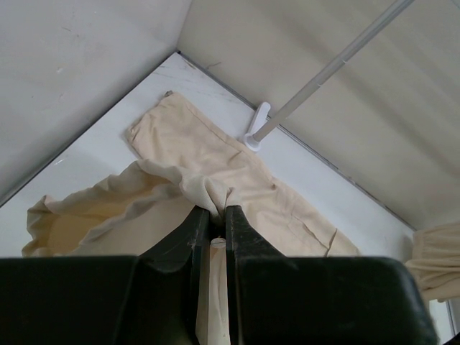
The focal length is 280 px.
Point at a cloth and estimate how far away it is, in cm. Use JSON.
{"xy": [182, 180], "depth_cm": 13.8}
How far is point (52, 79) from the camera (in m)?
0.370
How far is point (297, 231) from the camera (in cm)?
68.7
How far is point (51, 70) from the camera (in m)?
0.356
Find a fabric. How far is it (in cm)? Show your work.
Pixel: (433, 265)
Opposite edges: (433, 228), (433, 299)
Size in pixels = 299 - 228 = 71 px
Physical size: about 19.3 cm
Depth = focal length * physical size / size in pixels = 280 * 19.3 / 71 = 76.1 cm
